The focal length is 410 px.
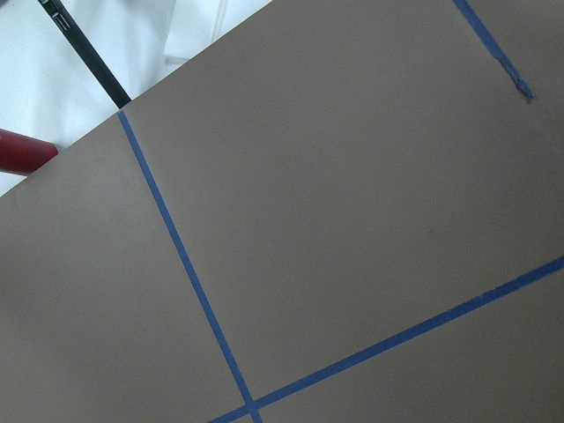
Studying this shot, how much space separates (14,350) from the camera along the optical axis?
55.7 centimetres

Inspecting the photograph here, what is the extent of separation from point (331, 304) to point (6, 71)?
2.378 ft

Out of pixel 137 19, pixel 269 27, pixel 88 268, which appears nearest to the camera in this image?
pixel 269 27

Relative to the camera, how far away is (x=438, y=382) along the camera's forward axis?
1.314ft

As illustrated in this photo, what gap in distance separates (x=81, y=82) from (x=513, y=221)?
66.3 cm

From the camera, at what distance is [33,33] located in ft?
2.376

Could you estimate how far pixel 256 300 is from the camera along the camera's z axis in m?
0.461

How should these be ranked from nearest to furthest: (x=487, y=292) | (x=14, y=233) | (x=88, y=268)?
(x=487, y=292) < (x=88, y=268) < (x=14, y=233)

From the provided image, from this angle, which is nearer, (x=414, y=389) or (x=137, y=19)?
(x=414, y=389)

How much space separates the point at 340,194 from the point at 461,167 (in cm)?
12.2

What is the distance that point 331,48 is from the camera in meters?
0.454

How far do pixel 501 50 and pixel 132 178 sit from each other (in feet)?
1.438

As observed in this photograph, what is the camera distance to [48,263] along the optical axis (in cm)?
55.0

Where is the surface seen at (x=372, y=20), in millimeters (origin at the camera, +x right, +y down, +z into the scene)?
(97, -209, 443)

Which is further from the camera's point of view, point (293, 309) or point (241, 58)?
point (241, 58)

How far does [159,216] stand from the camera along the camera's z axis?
0.505m

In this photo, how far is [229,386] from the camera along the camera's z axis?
0.463 metres

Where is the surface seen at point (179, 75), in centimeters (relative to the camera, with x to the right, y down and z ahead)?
(-12.8, -17.2, 50.8)

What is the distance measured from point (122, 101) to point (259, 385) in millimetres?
439

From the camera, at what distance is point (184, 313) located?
0.486 metres

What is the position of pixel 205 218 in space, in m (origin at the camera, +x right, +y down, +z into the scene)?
(-0.091, 0.006, 0.486)

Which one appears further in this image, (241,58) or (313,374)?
(241,58)

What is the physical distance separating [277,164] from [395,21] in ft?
0.646
